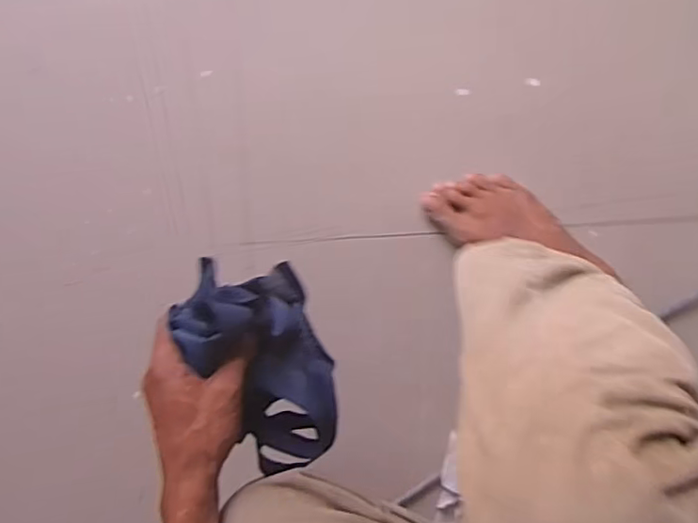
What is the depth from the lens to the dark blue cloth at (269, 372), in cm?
51.9
